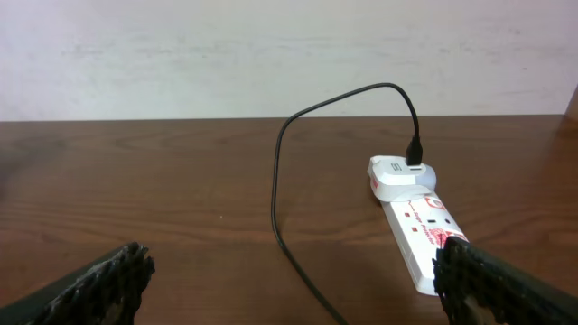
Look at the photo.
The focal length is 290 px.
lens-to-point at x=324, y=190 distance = 0.394 metres
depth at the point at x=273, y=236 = 0.327 metres
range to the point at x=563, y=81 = 0.564 metres
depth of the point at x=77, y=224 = 0.357 metres
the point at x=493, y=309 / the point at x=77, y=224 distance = 0.423 metres
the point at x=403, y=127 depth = 0.543 metres
